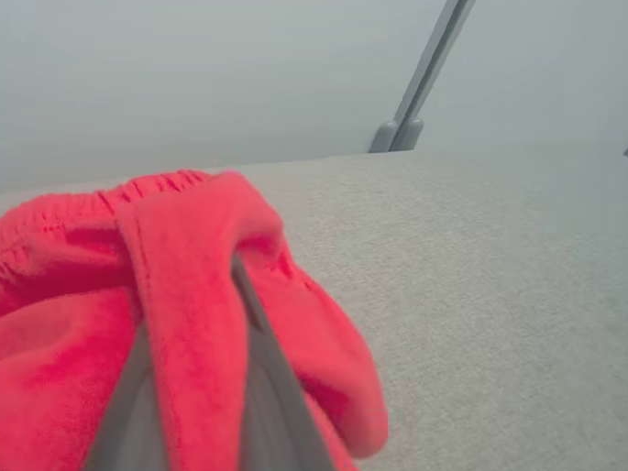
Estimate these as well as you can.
What's the distance from my viewpoint to the spot at pixel 286,198? In inches, please. Answer: 14.3
In terms of distance to the camera, which is greater: the spot at pixel 494,347 or the spot at pixel 173,1? Answer: spot at pixel 173,1
Is the camera more than 20 inches away from the spot at pixel 455,34? Answer: yes
Find which of the spot at pixel 397,211 and the spot at pixel 613,465 lies farther from the camera. Answer: spot at pixel 397,211
